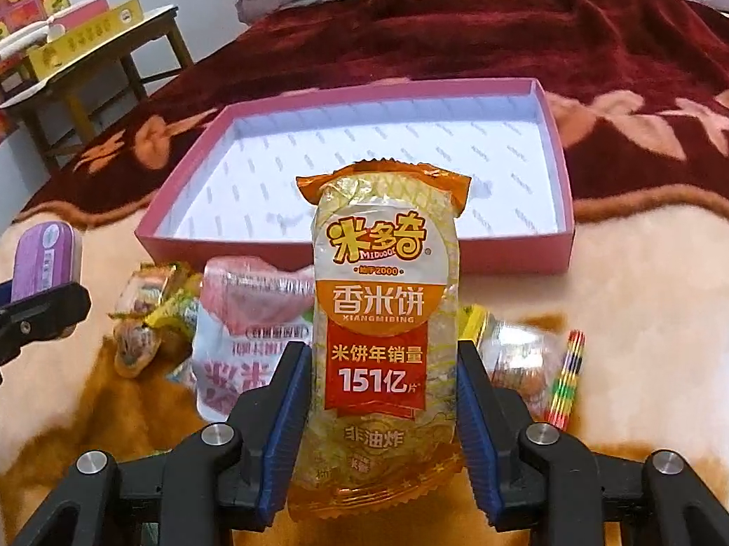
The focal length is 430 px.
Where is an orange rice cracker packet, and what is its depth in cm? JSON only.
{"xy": [376, 443], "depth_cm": 9.6}
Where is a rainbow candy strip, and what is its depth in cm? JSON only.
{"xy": [563, 392], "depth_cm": 16.8}
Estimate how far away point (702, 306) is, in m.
0.183
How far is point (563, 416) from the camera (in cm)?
16.1
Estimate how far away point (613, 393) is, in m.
0.168
